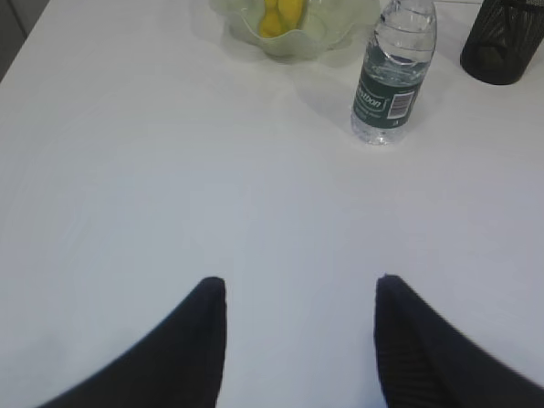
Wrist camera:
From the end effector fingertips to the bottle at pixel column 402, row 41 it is 321 mm.
